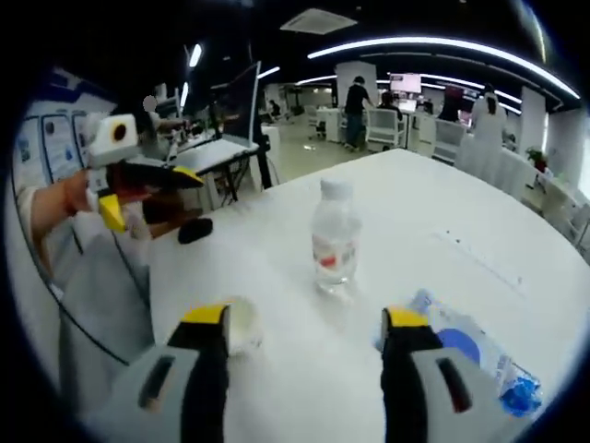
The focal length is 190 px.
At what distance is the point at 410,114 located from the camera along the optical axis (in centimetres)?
260.6

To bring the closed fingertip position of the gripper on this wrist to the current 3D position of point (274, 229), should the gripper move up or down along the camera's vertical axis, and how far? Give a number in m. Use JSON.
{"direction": "up", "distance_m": 0.046}

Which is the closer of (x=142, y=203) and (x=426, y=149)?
(x=142, y=203)

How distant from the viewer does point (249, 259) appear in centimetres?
35.4

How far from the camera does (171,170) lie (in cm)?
20.0

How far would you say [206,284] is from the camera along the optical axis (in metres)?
0.309

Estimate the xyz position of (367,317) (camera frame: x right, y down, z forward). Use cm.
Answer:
(9.0, 12.9, 24.0)

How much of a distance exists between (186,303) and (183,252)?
149 millimetres

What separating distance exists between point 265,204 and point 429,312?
453mm

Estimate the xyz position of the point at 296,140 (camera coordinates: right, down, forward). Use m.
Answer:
(-0.165, -2.057, 4.402)

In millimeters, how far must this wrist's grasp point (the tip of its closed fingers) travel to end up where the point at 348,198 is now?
112

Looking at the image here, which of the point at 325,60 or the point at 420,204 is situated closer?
the point at 420,204

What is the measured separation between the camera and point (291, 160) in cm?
318.4

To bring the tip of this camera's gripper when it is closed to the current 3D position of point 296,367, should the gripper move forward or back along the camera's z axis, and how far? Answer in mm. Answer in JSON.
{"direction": "forward", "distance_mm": 64}

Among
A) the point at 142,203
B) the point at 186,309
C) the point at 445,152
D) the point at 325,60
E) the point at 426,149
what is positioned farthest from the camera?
the point at 325,60

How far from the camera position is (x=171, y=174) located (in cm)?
20.2

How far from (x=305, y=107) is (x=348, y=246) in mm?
5862

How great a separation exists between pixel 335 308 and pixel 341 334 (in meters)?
0.042

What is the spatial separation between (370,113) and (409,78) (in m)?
1.161

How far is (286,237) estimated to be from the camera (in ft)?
1.302

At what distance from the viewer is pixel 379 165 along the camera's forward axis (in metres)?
0.701

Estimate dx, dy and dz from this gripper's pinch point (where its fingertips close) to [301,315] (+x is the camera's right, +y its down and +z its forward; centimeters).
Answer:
(-1.3, 7.3, 12.8)

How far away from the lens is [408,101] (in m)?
2.472

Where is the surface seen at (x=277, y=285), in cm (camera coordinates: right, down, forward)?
(-4.2, 9.8, 30.1)

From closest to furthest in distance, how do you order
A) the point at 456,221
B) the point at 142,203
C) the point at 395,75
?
1. the point at 456,221
2. the point at 142,203
3. the point at 395,75

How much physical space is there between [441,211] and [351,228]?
1.255 ft

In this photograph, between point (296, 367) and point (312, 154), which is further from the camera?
point (312, 154)
